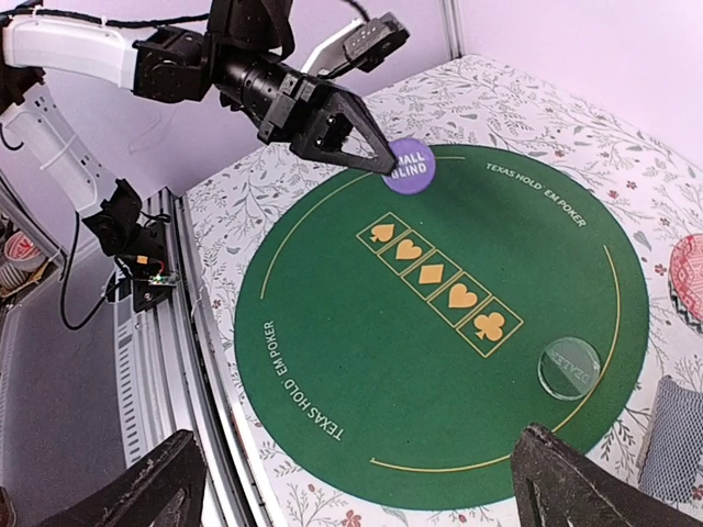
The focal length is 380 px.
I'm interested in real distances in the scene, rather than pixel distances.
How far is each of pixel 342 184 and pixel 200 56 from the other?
0.965 feet

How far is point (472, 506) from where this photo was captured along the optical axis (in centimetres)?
25.2

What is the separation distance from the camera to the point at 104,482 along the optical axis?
1.096 ft

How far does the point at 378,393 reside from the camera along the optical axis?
1.114 feet

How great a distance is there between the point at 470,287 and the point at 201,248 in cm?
39.6

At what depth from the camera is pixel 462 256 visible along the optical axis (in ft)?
1.348

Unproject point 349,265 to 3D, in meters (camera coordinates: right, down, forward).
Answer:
(-0.004, 0.004, 0.446)

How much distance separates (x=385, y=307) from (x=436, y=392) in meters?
0.110

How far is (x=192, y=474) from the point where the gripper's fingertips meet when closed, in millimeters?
47

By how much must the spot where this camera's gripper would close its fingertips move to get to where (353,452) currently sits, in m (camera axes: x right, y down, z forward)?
(-0.002, 0.121, 0.216)

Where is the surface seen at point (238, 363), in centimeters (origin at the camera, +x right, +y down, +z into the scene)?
(-12.9, 11.5, 39.8)

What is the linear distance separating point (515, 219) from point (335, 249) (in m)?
0.226

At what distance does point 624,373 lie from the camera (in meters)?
0.277

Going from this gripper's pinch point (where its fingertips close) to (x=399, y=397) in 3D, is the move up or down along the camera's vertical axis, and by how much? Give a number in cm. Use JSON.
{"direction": "down", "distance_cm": 7.4}

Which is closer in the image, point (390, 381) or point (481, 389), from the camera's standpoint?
point (481, 389)

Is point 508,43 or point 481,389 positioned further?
point 508,43

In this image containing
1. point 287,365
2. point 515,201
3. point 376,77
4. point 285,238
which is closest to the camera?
point 287,365

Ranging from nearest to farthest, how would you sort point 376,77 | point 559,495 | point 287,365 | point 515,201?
point 559,495
point 287,365
point 515,201
point 376,77

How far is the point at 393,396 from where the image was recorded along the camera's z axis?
0.333 m

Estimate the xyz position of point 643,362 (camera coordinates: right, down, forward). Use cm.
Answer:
(27.8, 9.7, 27.6)

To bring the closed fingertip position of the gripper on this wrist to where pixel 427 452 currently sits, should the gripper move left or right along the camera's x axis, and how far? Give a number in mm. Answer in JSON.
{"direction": "right", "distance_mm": 63}

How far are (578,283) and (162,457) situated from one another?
39.5 centimetres

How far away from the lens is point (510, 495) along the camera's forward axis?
9.79 inches

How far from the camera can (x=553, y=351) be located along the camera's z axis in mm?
309

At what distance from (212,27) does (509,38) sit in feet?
2.005

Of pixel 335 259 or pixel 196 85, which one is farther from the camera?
pixel 335 259

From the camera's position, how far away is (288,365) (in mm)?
383
